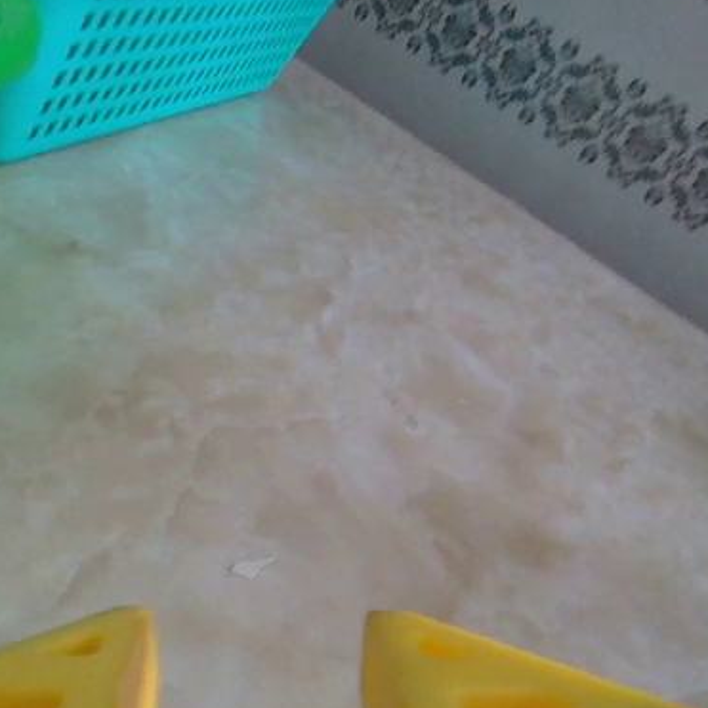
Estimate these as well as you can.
Which way — right or left — should the gripper move to back off from the teal basket at 174,8?
right
In which vertical direction within the image would the gripper move toward the teal basket at 174,8?
up
